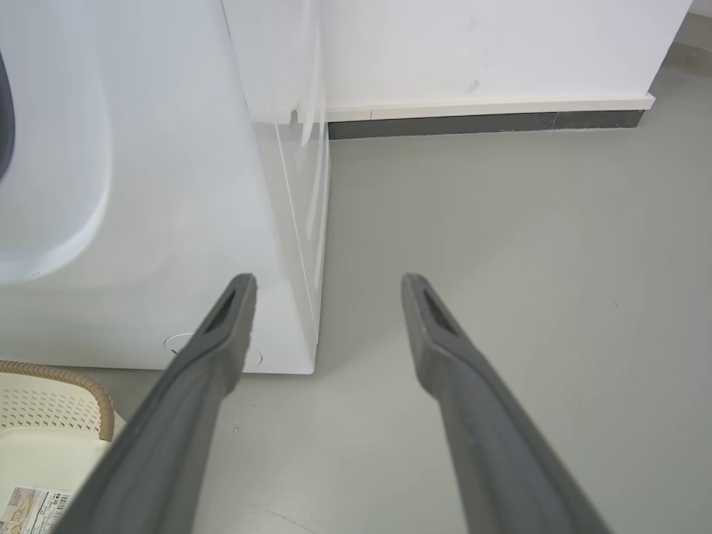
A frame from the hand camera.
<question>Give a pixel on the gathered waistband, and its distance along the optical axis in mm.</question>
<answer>I can't see the gathered waistband here.</answer>
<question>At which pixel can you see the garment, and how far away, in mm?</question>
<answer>I don't see any garment in this image.</answer>
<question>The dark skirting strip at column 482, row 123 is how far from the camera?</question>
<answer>~843 mm.</answer>
